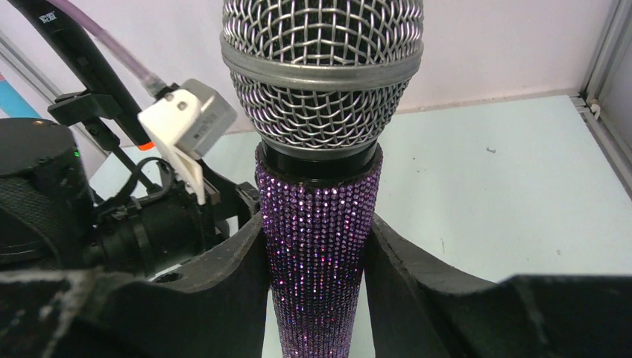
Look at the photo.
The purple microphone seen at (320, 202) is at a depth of 9 centimetres.
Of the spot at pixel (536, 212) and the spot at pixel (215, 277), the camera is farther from the spot at pixel (536, 212).
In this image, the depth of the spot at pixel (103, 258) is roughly 20 centimetres.
